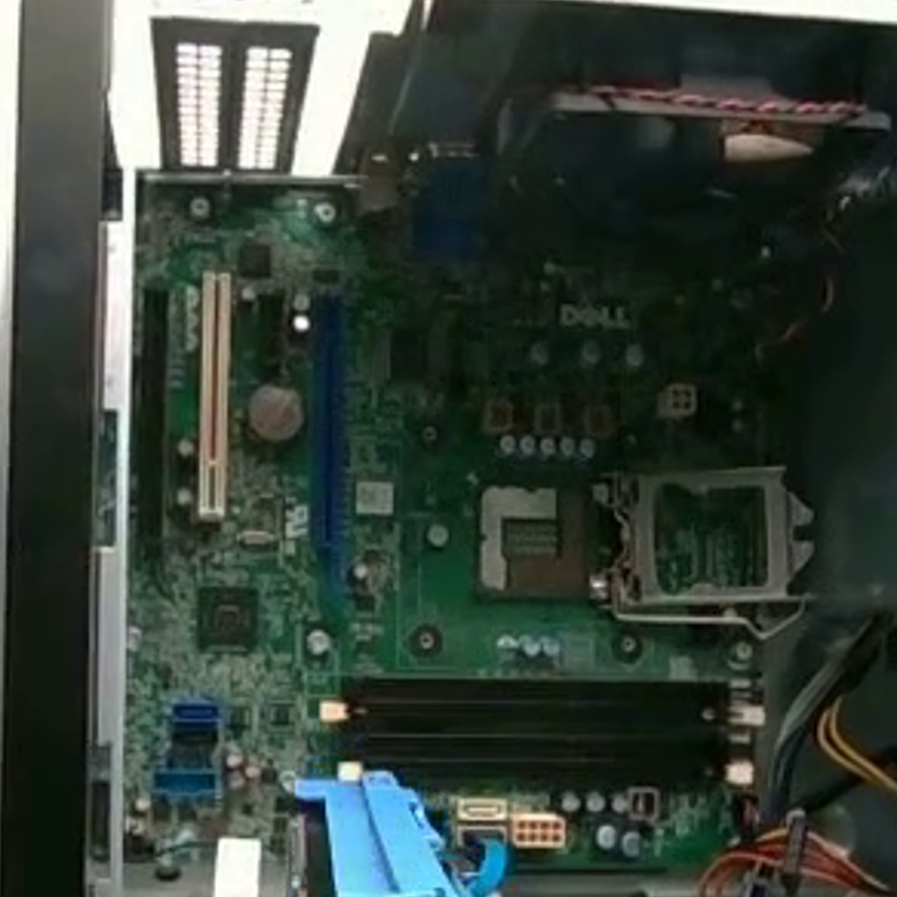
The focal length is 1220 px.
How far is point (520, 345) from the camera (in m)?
0.444
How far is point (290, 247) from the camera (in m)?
0.437
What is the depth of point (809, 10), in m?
0.293
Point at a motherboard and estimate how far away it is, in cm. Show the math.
Position in the image: (465, 520)
Edge pixels: (456, 838), (471, 249)
Span in pixels = sqrt((471 - 456)^2 + (838 - 249)^2) = 589 px
Physical span: about 21.4 cm
Depth = focal length * physical span / span in pixels = 1220 * 21.4 / 589 = 44.3 cm
